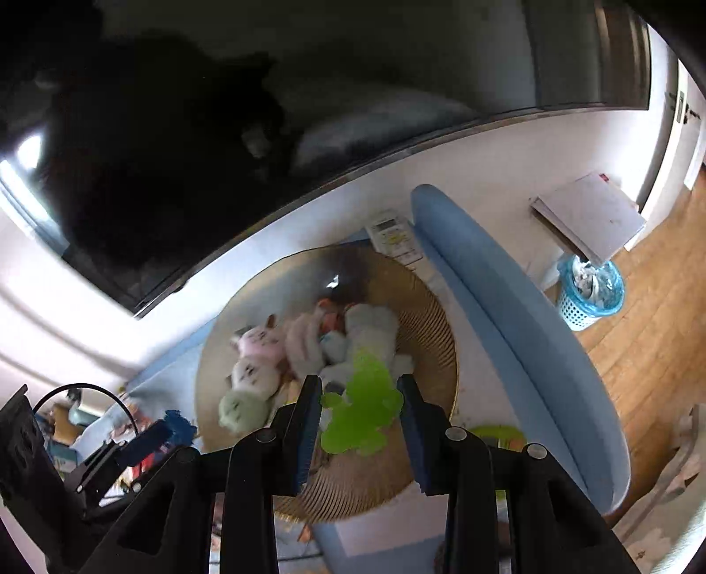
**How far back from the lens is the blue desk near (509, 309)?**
Roughly 224 millimeters.

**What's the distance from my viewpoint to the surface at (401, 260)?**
Roughly 330 millimeters.

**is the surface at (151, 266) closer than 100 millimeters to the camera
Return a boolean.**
False

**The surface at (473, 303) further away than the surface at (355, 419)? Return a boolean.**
True

